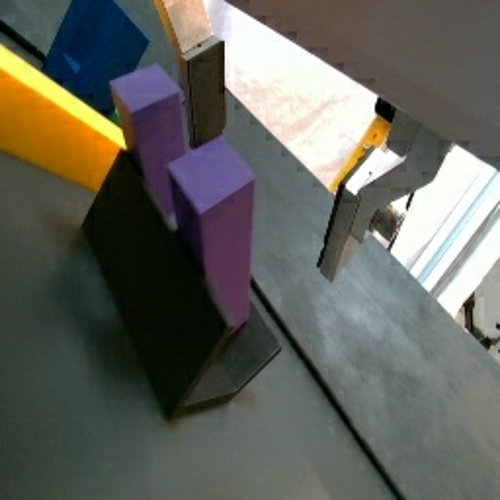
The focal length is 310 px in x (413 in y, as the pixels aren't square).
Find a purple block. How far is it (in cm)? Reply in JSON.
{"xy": [211, 186], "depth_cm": 13.6}
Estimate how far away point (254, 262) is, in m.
0.41
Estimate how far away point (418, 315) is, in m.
0.39
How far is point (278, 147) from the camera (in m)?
0.55
